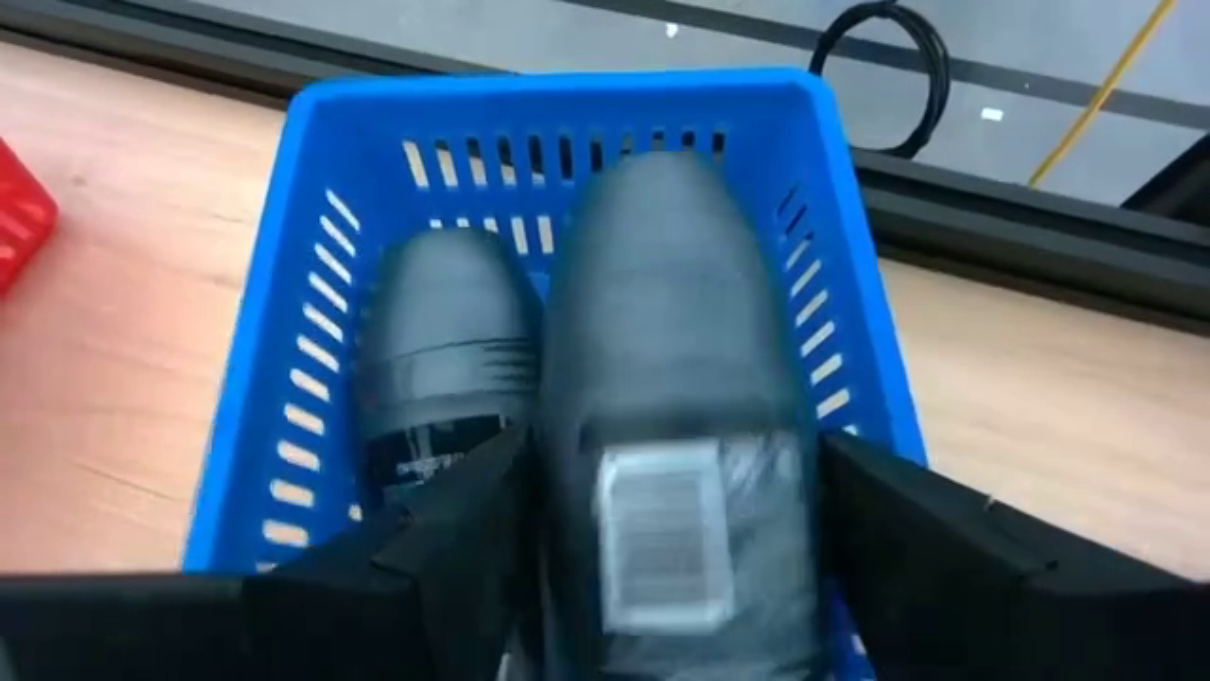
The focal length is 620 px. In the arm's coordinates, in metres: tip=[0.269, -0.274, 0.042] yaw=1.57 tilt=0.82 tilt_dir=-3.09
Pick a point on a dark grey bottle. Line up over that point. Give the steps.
Dark grey bottle: at (666, 360)
Going straight down, the gripper lands at: (665, 449)
Error right in the image ≈ 0.000 m
Error up in the image ≈ 0.002 m
Image right, in the arm's axes = (cos(yaw), sin(yaw)) = (cos(1.57), sin(1.57)) = (0.001, 1.000)
Image up, in the arm's axes = (-sin(yaw), cos(yaw)) = (-1.000, 0.001)
Move = error right × image right + error up × image up = 0.000 × (0.001, 1.000) + 0.002 × (-1.000, 0.001) = (-0.002, 0.000) m
Target = tip + move = (0.269, -0.274) + (-0.002, 0.000) = (0.267, -0.274) m
Distance to move = √((-0.002)² + 0.000²) = 0.002 m
Lined up before the move (within 0.02 m)? 0.002 < 0.02, so yes
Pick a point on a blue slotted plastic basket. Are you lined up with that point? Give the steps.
Blue slotted plastic basket: at (312, 210)
Going straight down, the gripper lands at: (665, 449)
Error right in the image ≈ -0.066 m
Error up in the image ≈ 0.044 m
Image right, in the arm's axes = (cos(yaw), sin(yaw)) = (cos(1.57), sin(1.57)) = (0.001, 1.000)
Image up, in the arm's axes = (-sin(yaw), cos(yaw)) = (-1.000, 0.001)
Move = error right × image right + error up × image up = -0.066 × (0.001, 1.000) + 0.044 × (-1.000, 0.001) = (-0.044, -0.066) m
Target = tip + move = (0.269, -0.274) + (-0.044, -0.066) = (0.225, -0.340) m
Distance to move = √((-0.044)² + (-0.066)²) = 0.079 m
Lined up (within 0.02 m)? 0.079 ≥ 0.02, so no
